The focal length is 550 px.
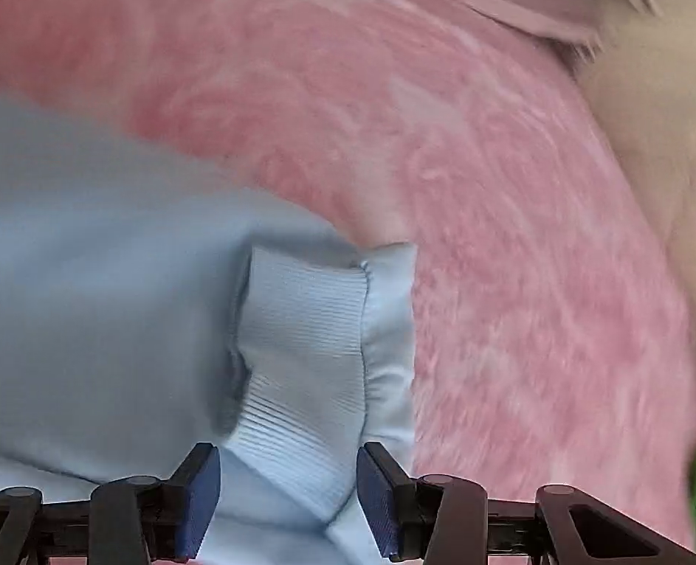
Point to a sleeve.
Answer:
(27, 315)

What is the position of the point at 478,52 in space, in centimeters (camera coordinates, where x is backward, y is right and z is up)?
(-41.5, 10.9, 18.7)

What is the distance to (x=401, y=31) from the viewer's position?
353mm

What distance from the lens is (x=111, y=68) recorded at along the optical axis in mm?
198

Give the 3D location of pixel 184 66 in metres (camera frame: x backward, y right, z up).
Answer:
(-0.220, -0.069, 0.095)

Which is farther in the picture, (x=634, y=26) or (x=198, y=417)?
(x=634, y=26)

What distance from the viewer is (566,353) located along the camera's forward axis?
0.926 ft

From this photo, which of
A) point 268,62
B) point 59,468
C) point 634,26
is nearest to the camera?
point 59,468

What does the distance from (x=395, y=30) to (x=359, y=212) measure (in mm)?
186

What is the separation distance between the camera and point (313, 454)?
14.4cm

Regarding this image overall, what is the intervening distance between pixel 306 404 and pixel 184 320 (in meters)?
0.044

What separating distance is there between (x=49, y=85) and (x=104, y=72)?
0.078 ft

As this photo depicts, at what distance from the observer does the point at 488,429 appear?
217mm

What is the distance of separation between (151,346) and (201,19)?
176 mm

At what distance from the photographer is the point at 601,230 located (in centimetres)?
39.7

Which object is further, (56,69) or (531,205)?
(531,205)

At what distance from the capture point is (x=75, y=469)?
0.406 feet

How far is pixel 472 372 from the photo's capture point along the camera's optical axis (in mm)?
224

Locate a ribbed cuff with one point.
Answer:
[307,358]
